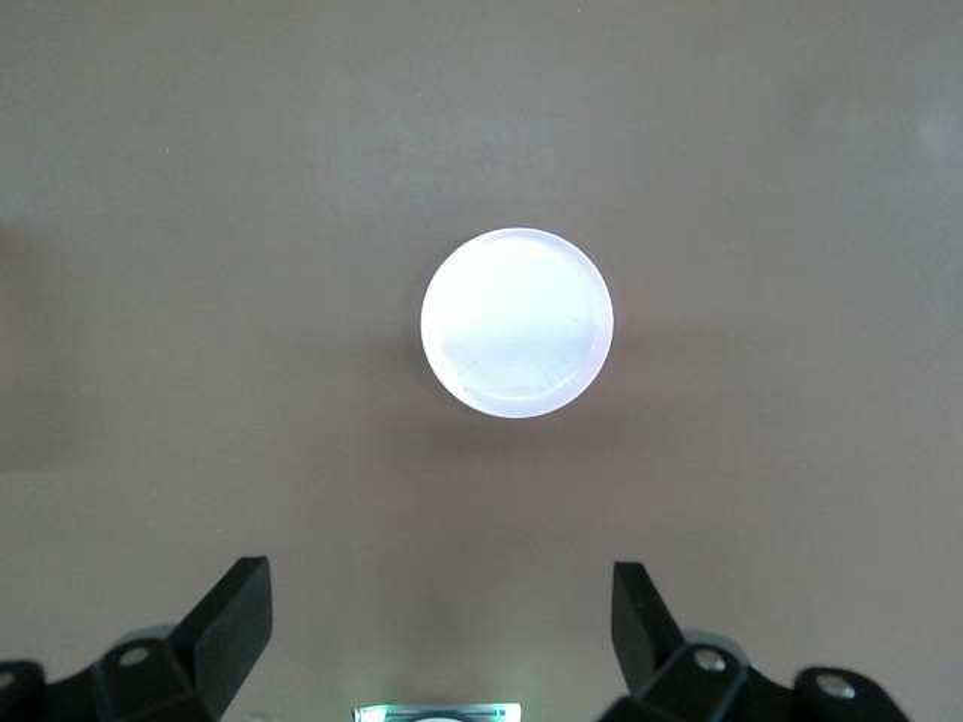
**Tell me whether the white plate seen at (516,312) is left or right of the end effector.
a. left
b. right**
b

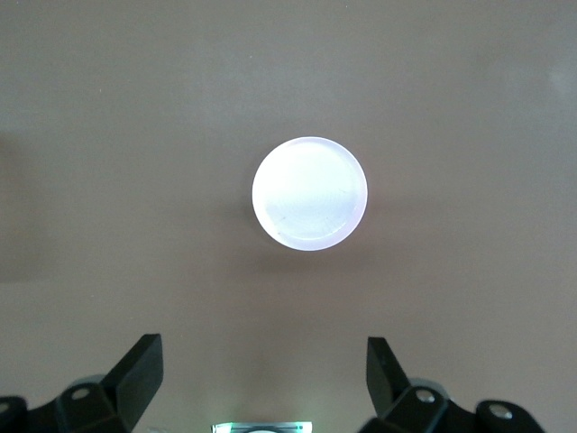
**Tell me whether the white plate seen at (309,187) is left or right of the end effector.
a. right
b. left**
a

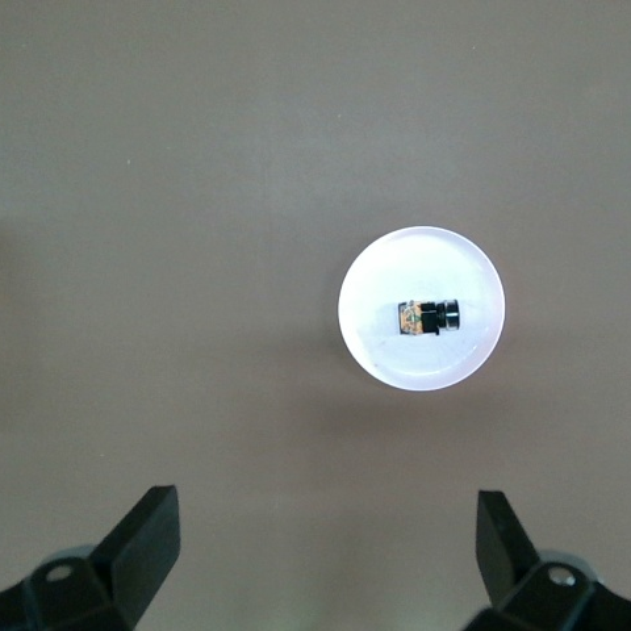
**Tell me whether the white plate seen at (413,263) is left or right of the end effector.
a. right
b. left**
a

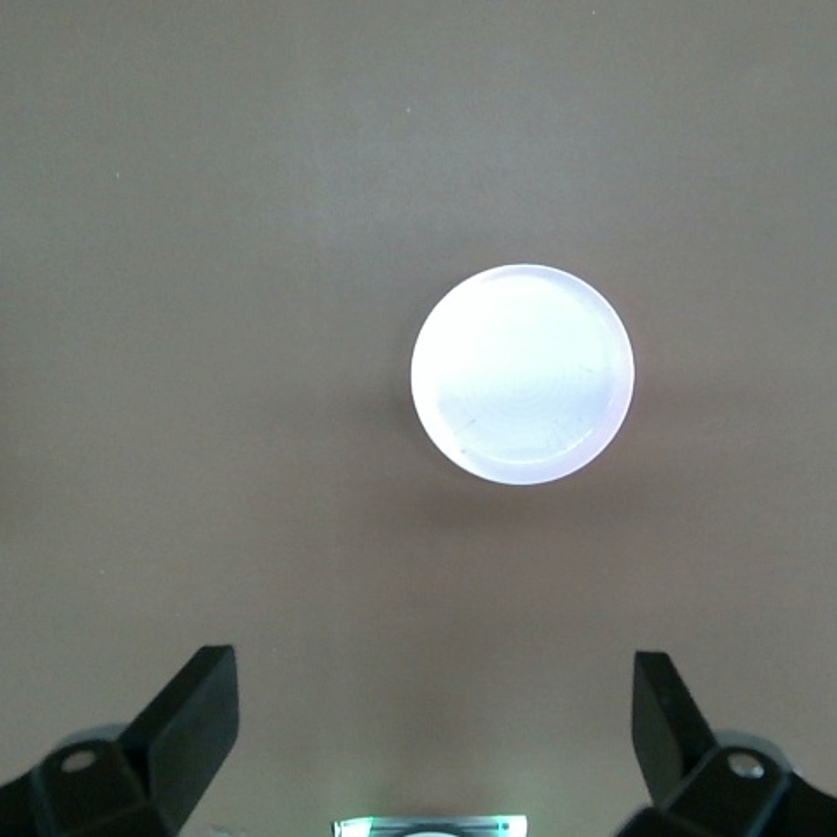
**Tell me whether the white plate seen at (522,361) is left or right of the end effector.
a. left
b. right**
b

